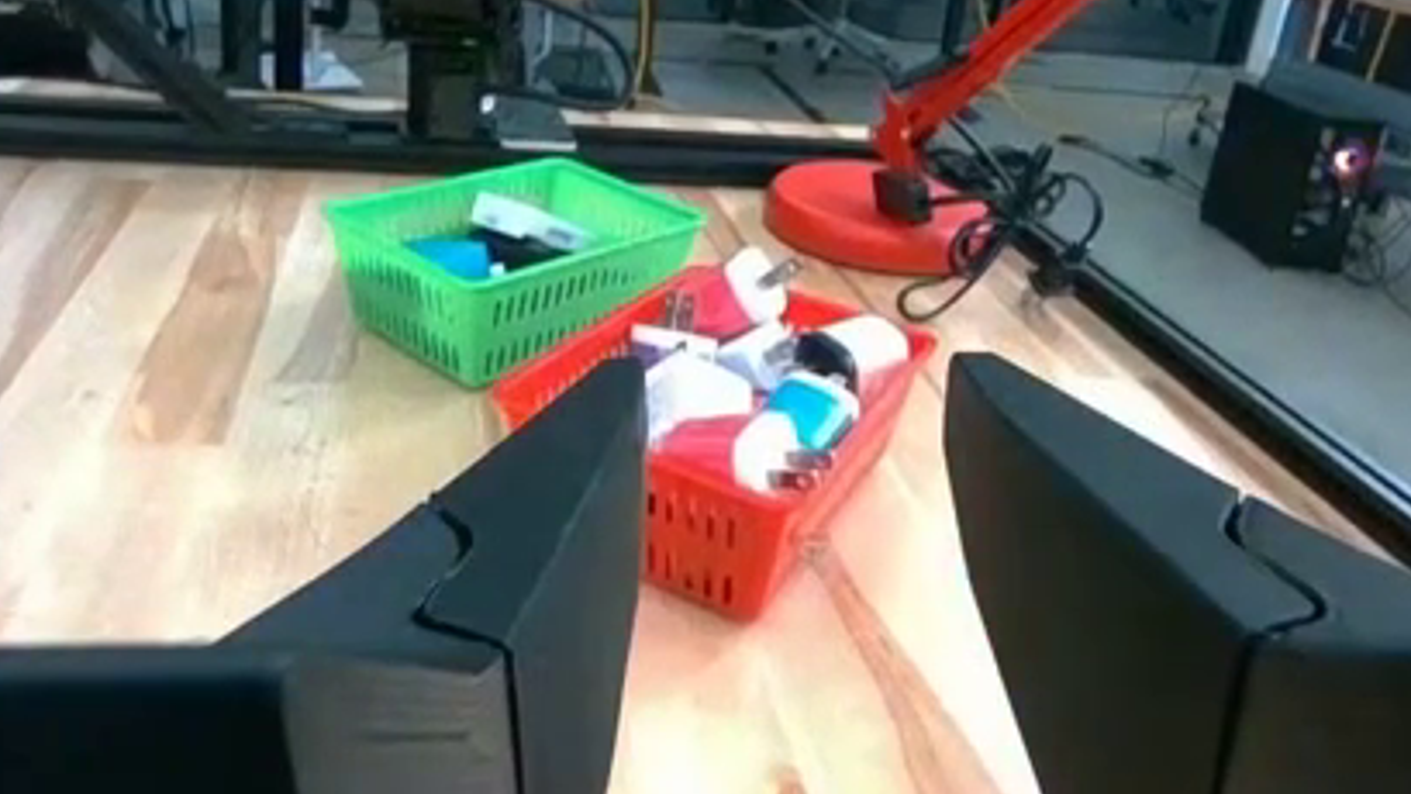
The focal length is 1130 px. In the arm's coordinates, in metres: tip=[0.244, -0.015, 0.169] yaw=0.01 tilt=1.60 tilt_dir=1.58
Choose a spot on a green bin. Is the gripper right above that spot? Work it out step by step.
Green bin: pixel (470, 326)
Where the gripper would land: below the image
Error right in the image ≈ -0.104 m
Error up in the image ≈ 0.340 m
Image right, in the arm's axes = (cos(yaw), sin(yaw)) = (cos(0.01), sin(0.01)) = (1.000, 0.010)
Image up, in the arm's axes = (-sin(yaw), cos(yaw)) = (-0.010, 1.000)
Move = error right * image right + error up * image up = -0.104 * (1.000, 0.010) + 0.340 * (-0.010, 1.000) = (-0.107, 0.339) m
New position = tip + move = (0.244, -0.015) + (-0.107, 0.339) = (0.137, 0.324) m
Distance to move = sqrt((-0.107)^2 + 0.339^2) = 0.355 m
Lined up (within 0.02 m)? 0.355 >= 0.02, so no
